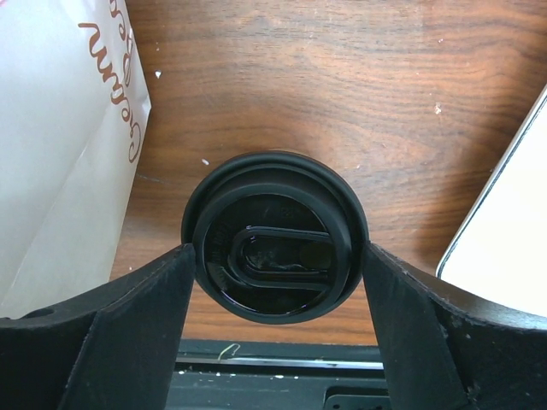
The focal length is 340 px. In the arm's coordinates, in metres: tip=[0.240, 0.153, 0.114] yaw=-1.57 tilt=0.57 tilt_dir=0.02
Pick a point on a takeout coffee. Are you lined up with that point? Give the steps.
Takeout coffee: pixel (273, 248)
Going straight down, the gripper lands at: (277, 247)
Gap right in the picture ≈ -0.002 m
Gap up in the picture ≈ 0.000 m
Picture right, in the arm's axes = (cos(yaw), sin(yaw)) = (cos(-1.57), sin(-1.57)) = (0.001, -1.000)
Picture up, in the arm's axes = (-sin(yaw), cos(yaw)) = (1.000, 0.001)
Move = gap right · picture right + gap up · picture up = -0.002 · (0.001, -1.000) + 0.000 · (1.000, 0.001) = (0.000, 0.002) m
Goal = tip + move = (0.240, 0.153) + (0.000, 0.002) = (0.240, 0.155) m
Distance to move = √(0.000² + 0.002²) = 0.002 m
Lined up (within 0.02 m)? 0.002 < 0.02, so yes
